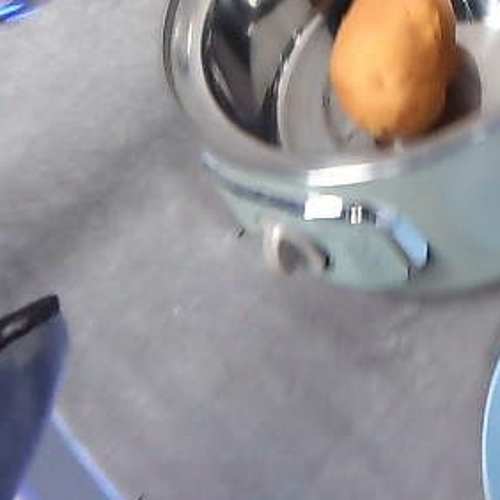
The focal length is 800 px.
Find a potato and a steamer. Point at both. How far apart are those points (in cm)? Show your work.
Potato: pixel (390, 52), depth ≈ 39.2 cm
Steamer: pixel (476, 187), depth ≈ 32.9 cm
Offset across the image ≈ 7.2 cm
Depth offset = 39.2 - 32.9 = 6.3 cm
Distance = sqrt(offset across the image^2 + depth offset^2) = sqrt(7.2^2 + 6.3^2) = 9.6 cm
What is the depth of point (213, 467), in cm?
42.7
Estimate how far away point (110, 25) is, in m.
0.668
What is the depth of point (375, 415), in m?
0.409
